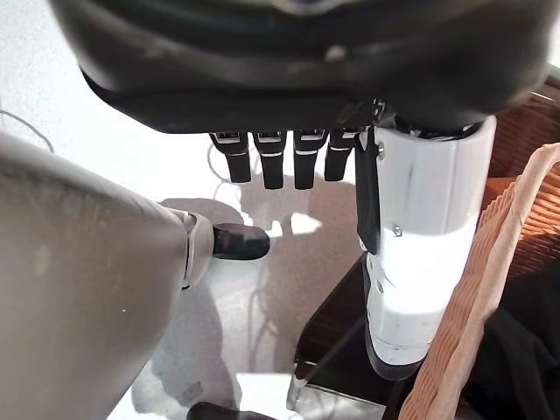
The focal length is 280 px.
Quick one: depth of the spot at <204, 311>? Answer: 48.3 cm, roughly.
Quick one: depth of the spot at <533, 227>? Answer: 20.9 cm, roughly.
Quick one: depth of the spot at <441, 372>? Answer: 16.4 cm, roughly.
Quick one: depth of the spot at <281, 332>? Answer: 50.0 cm, roughly.
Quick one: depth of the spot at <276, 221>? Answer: 52.5 cm, roughly.
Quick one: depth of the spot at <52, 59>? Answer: 48.9 cm, roughly.
